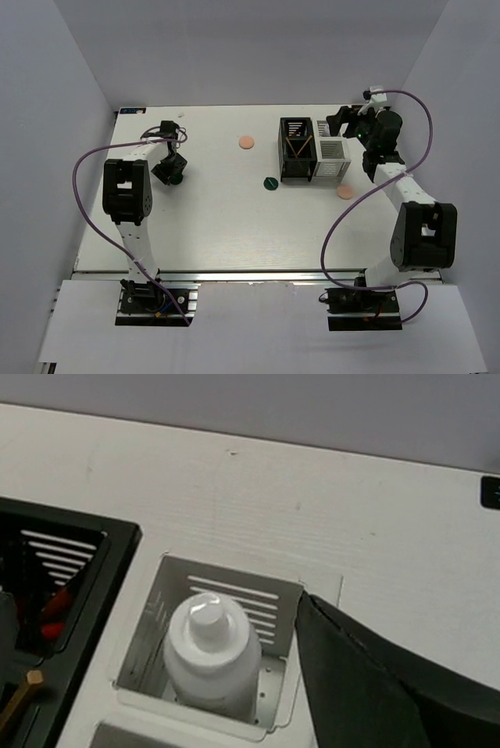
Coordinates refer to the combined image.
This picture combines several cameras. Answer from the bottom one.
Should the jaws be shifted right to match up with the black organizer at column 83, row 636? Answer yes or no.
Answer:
No
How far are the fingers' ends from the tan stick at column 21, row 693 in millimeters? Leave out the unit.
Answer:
124
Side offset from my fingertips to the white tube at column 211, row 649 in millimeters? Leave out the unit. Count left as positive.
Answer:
-20
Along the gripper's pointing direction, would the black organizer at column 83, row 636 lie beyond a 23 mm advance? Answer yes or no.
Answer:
Yes
